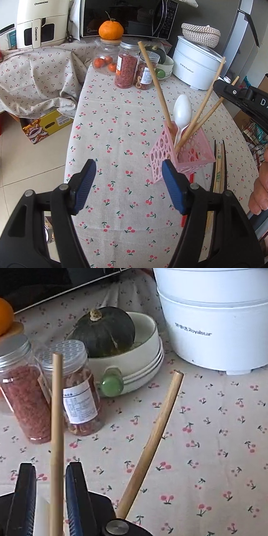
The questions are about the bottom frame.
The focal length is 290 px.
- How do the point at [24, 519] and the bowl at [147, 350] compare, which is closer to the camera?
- the point at [24, 519]
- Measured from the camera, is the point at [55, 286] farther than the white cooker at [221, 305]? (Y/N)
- Y
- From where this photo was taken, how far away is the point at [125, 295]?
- about 64.1 cm
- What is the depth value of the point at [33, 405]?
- about 35.5 cm
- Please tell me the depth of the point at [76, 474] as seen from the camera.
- about 10.9 cm
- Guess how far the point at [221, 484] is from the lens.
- about 30.4 cm
